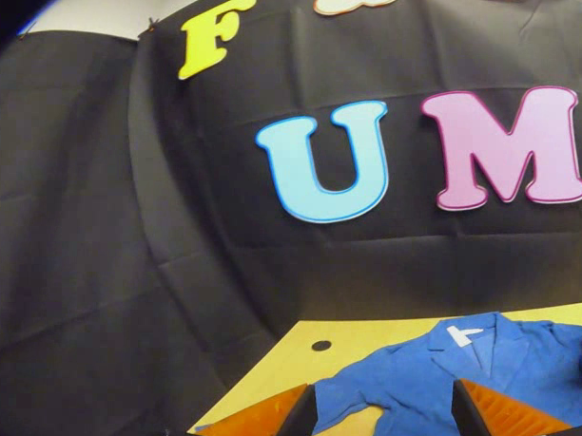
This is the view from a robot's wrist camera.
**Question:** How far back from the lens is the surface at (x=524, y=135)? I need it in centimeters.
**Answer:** 47.5 cm

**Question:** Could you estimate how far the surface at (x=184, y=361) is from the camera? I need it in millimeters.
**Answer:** 860 mm

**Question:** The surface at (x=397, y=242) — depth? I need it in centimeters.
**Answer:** 68.7 cm

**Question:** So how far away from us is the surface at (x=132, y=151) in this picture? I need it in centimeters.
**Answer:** 93.5 cm

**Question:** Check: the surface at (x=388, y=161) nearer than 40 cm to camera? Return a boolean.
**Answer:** false

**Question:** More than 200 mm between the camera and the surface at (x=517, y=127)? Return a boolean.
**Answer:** true

